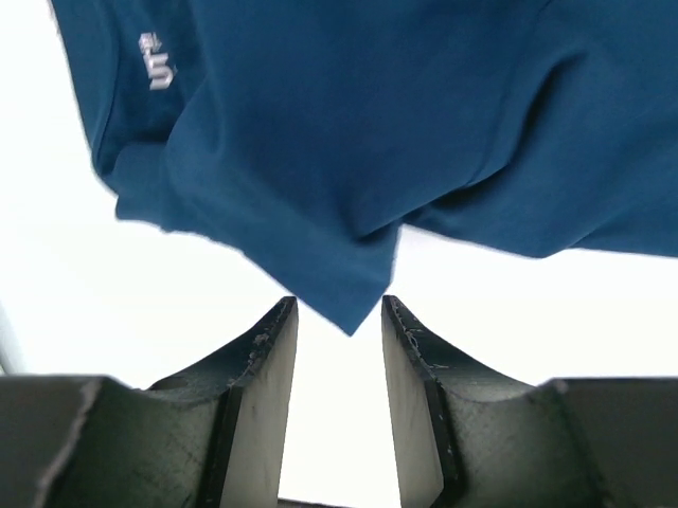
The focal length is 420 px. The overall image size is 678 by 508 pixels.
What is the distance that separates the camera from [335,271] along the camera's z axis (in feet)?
0.619

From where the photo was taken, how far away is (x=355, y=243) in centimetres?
16.8

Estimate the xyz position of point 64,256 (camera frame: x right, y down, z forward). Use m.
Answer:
(-0.164, 0.002, 0.242)

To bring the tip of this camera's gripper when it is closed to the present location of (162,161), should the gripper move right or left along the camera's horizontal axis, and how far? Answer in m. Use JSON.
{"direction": "left", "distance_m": 0.076}

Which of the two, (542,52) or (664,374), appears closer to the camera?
(542,52)

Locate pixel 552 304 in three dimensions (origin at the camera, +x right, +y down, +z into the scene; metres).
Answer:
(0.112, 0.027, 0.215)

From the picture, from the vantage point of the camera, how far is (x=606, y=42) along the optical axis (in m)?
0.145

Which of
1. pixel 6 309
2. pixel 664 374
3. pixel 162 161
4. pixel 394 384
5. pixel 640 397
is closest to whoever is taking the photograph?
pixel 640 397

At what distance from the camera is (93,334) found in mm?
265

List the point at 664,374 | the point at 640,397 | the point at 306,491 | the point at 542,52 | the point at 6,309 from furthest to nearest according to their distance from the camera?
the point at 306,491, the point at 6,309, the point at 664,374, the point at 542,52, the point at 640,397

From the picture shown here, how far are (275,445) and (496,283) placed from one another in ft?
0.496

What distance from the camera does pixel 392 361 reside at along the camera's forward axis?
0.122 meters

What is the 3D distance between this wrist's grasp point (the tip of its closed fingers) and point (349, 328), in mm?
66

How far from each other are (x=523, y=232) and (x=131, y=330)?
9.25 inches

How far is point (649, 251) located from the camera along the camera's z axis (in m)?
0.194

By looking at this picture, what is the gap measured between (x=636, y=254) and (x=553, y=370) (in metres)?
0.078

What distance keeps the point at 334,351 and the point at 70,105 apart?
19.1 centimetres

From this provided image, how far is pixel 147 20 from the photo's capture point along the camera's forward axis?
18.0 centimetres

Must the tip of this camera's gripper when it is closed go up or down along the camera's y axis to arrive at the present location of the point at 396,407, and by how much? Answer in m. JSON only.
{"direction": "down", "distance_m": 0.026}

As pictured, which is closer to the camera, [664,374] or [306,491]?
[664,374]

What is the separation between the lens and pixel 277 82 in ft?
0.482

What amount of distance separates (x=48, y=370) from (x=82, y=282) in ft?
0.282

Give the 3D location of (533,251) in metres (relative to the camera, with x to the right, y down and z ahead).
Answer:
(0.086, -0.001, 0.180)

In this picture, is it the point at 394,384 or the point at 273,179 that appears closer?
the point at 394,384

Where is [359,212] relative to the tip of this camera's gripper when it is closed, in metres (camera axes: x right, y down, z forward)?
(0.010, -0.034, 0.014)

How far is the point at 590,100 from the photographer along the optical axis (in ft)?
0.497

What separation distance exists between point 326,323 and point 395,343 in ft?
0.409
